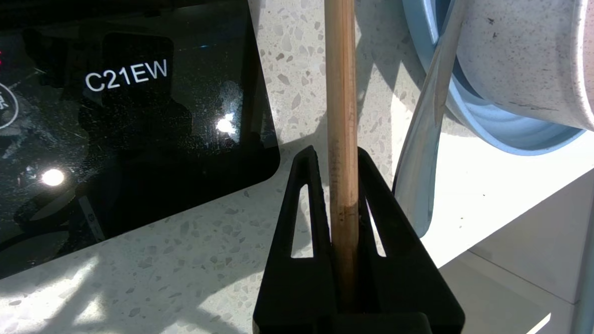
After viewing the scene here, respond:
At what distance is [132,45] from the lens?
9.0 cm

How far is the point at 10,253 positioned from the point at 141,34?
71mm

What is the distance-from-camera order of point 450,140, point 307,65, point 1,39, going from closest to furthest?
1. point 1,39
2. point 307,65
3. point 450,140

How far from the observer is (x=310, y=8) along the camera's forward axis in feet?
0.363

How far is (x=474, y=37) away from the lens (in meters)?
0.121

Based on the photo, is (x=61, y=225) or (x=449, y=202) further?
(x=449, y=202)

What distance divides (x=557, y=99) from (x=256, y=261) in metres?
0.124

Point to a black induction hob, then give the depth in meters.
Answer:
[102,138], 0.092 meters

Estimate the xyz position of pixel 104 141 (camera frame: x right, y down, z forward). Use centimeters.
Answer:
(-5.5, -0.7, 9.2)

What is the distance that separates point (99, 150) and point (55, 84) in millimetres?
20

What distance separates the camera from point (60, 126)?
0.087 m

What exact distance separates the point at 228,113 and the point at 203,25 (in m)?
0.027

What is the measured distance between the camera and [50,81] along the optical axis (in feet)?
0.274

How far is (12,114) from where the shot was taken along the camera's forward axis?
0.082 meters

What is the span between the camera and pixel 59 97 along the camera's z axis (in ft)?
0.279

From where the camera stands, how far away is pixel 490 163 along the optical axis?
0.595ft

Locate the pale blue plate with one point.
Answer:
(497, 129)

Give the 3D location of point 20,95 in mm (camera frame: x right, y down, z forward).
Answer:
(-70, -18, 82)

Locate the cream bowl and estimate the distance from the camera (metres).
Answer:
[527, 47], 0.108 metres

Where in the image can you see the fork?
(420, 157)

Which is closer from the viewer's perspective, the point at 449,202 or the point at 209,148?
the point at 209,148
